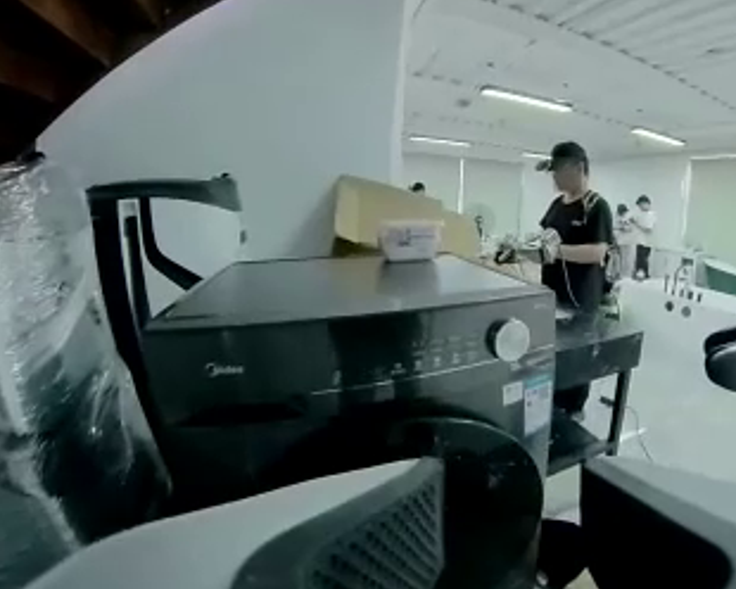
Q: Which one is more distant from the lens: pixel 525,307 or pixel 601,222?
A: pixel 601,222
Q: Find the depth of pixel 385,241. (Unit: m)
A: 0.868
Q: checking depth order, pixel 378,198 or pixel 530,511 nearer the camera?
A: pixel 530,511
Q: Find the depth of pixel 269,350. (Unit: m)
A: 0.472
Q: Tell me how far it is between pixel 711,397 and pixel 601,222. (Unit: m)
A: 1.725
Q: Would you say pixel 711,397 sits under 0.9 m away from the camera? Yes or no?
A: no
Q: Q: distance between pixel 385,241 and pixel 378,198 in m?
A: 0.578
